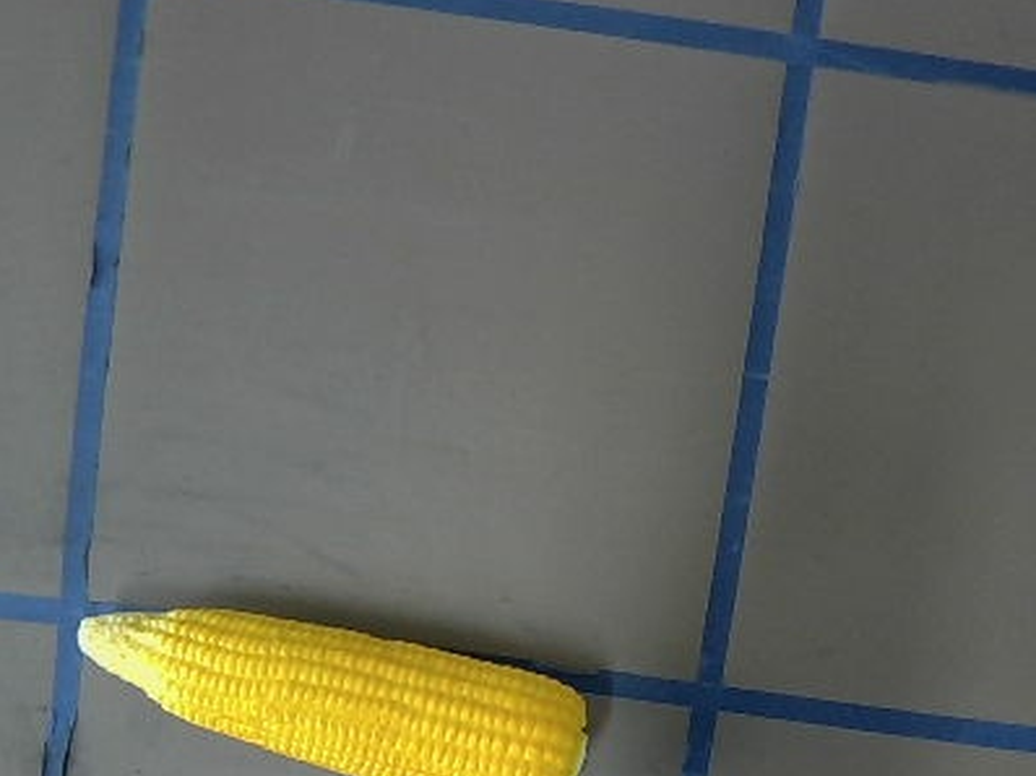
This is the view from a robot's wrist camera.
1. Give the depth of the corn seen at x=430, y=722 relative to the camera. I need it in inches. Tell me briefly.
The distance between the lens and the corn seen at x=430, y=722 is 16.2 inches.
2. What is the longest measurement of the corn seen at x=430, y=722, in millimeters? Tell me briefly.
The estimate for the length of the corn seen at x=430, y=722 is 183 millimeters.
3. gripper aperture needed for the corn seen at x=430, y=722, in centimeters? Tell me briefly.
The real-world width of the corn seen at x=430, y=722 is close to 4.6 centimeters.
